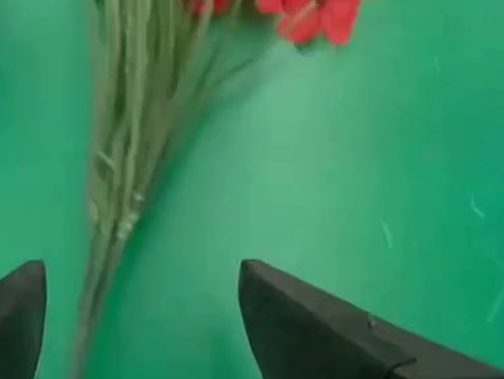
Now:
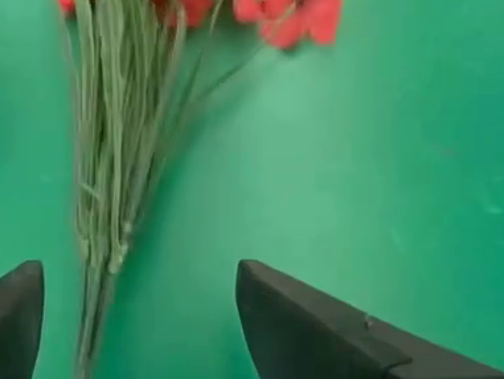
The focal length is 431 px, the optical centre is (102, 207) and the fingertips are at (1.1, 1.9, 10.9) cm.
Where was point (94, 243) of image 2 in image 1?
[105, 210]
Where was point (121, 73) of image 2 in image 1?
[145, 47]
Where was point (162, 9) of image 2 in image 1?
out of view
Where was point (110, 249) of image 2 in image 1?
[120, 217]
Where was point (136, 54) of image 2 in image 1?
[161, 33]
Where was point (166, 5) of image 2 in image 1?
out of view
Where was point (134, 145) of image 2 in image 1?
[151, 119]
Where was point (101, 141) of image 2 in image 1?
[119, 111]
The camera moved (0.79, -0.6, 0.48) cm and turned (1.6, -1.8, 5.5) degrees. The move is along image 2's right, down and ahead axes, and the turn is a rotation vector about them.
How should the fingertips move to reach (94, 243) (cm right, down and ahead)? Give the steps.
Same point in image 1: (105, 210)
Lens distortion: small
Corrected for the turn = (105, 210) rotated by (-1.6, 1.8, -5.5) degrees = (119, 221)
Parallax in x = 119 − 94 = 25 px
Pixels from centre = 119 − 102 = 17 px
Depth = (focal length × move right − pixels from centre × move ahead) / parallax = (431 × 0.79 − 17 × 0.48) / 25 = (340.49 − 8.16) / 25 = 332.33 / 25 = 13.3 cm
Right of the camera = (x − centre x) × depth / focal length = (94 − 102) × 13.3 / 431 = -0.2 cm
Down from the camera = (y − centre y) × depth / focal length = (243 − 207) × 13.3 / 431 = 1.1 cm
Offset = (right, down, depth) − fingertips = (-0.2, 1.1, 13.3) − (1.1, 1.9, 10.9) = (-1.3, -0.8, 2.4) cm
If I closed now, would that point be between the fingertips? no
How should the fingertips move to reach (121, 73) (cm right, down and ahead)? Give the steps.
Same point in image 1: (145, 47)
Lens distortion: small
Corrected for the turn = (145, 47) rotated by (-1.6, 1.8, -5.5) degrees = (143, 56)
Parallax in x = 143 − 121 = 22 px
Pixels from centre = 143 − 102 = 41 px
Depth = (focal length × move right − pixels from centre × move ahead) / parallax = (431 × 0.79 − 41 × 0.48) / 22 = (340.49 − 19.68) / 22 = 320.81 / 22 = 14.6 cm
Right of the camera = (x − centre x) × depth / focal length = (121 − 102) × 14.6 / 431 = 0.6 cm
Down from the camera = (y − centre y) × depth / focal length = (73 − 207) × 14.6 / 431 = -4.5 cm
Offset = (right, down, depth) − fingertips = (0.6, -4.5, 14.6) − (1.1, 1.9, 10.9) = (-0.5, -6.4, 3.7) cm
If I closed now, would that point be between the fingertips? no
